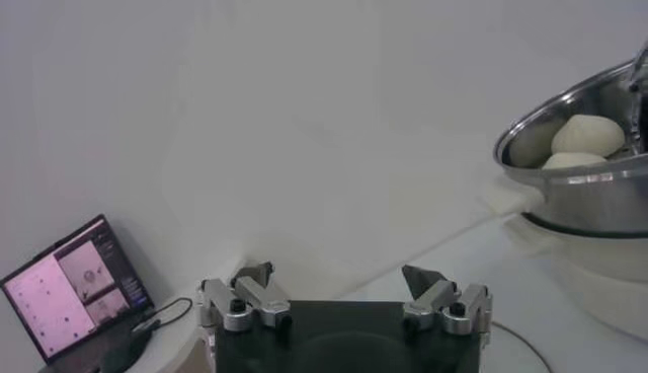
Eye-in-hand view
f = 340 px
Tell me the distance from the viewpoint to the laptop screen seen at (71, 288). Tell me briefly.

The laptop screen seen at (71, 288) appears at a camera distance of 819 mm.

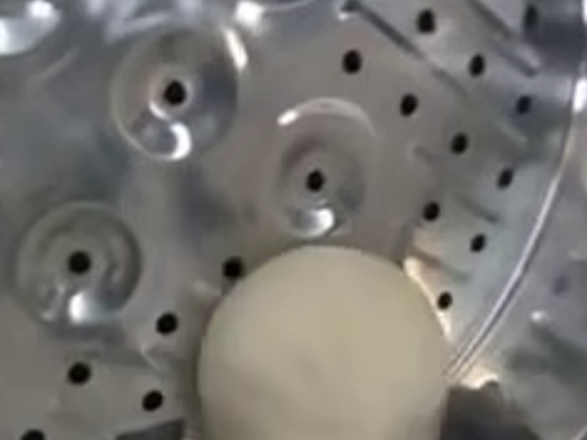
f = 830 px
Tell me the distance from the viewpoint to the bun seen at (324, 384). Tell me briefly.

The bun seen at (324, 384) appears at a camera distance of 231 mm.

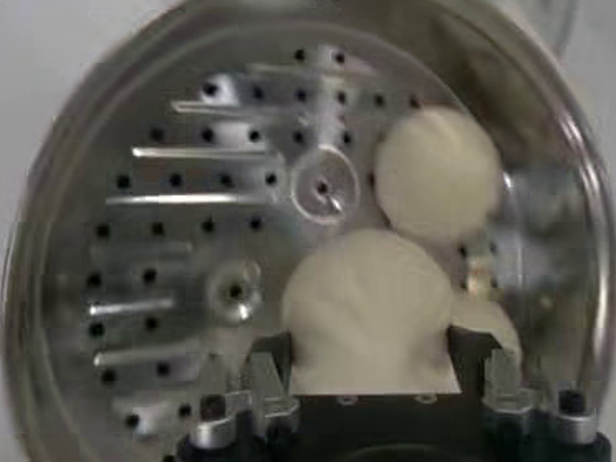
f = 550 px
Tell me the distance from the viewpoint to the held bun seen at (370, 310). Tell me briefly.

The held bun seen at (370, 310) appears at a camera distance of 228 mm.

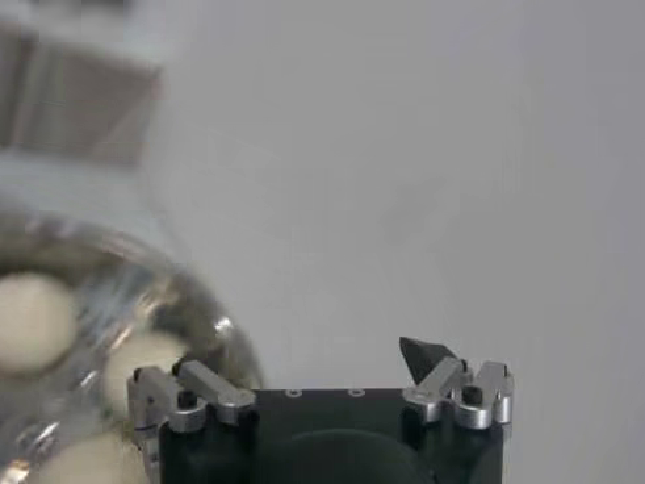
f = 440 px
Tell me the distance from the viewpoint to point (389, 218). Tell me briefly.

Point (389, 218) appears at a camera distance of 491 mm.

